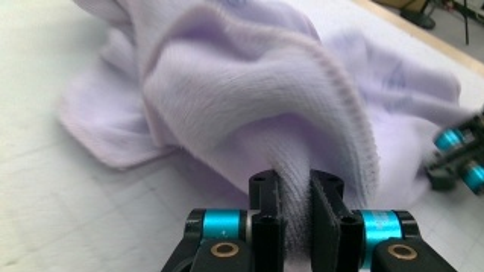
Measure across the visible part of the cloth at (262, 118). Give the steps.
Actual size ≈ 23.1 cm
Opposite edges: (104, 48), (424, 191)
Size in pixels = sqrt((424 - 104)^2 + (191 - 48)^2) = 350 px
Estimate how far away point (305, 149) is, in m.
0.11
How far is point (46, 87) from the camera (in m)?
0.21
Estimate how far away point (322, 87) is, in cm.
9.9
